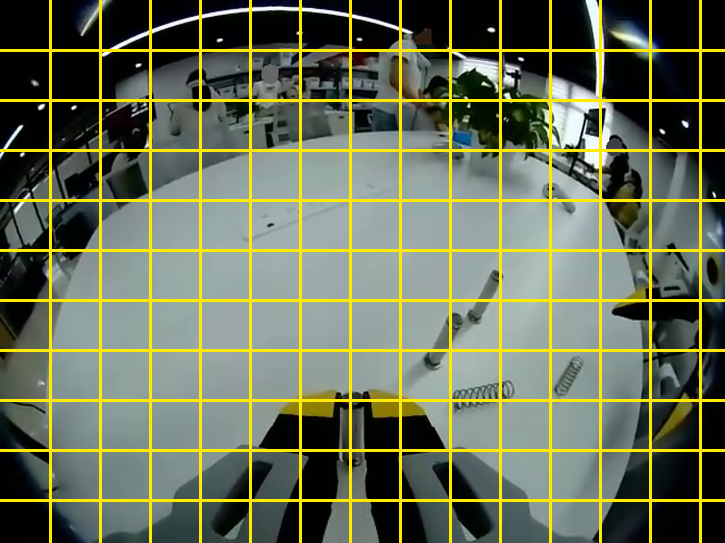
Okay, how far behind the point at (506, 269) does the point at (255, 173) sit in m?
0.268 metres

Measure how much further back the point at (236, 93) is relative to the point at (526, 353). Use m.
3.329 metres

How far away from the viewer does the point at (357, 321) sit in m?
0.216 metres

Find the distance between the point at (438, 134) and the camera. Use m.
1.179 metres

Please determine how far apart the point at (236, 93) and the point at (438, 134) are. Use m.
5.085 metres

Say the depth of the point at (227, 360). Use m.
0.180 metres

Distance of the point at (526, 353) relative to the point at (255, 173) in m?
0.663 metres

